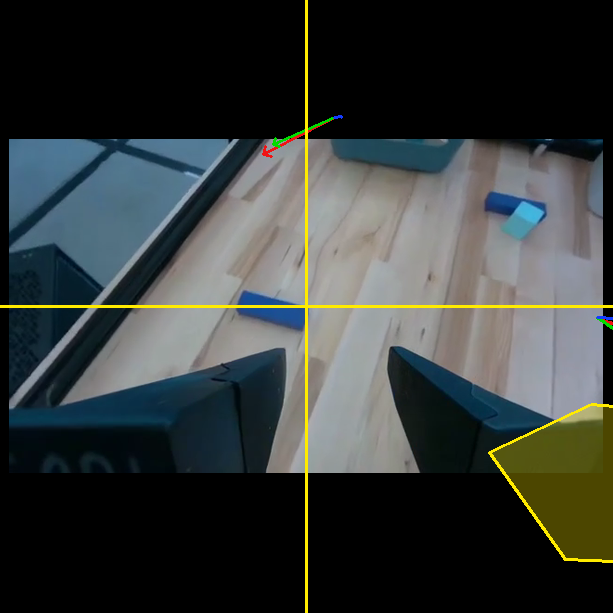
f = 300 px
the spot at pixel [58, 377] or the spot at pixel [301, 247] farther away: The spot at pixel [301, 247].
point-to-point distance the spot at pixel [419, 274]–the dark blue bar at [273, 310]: 0.182 m.
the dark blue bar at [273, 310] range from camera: 0.324 m.
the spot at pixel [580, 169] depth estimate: 0.465 m.
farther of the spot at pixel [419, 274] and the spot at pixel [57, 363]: The spot at pixel [419, 274].
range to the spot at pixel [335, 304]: 0.344 m.
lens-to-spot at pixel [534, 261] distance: 0.382 m.
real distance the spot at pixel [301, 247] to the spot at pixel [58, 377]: 0.290 m.
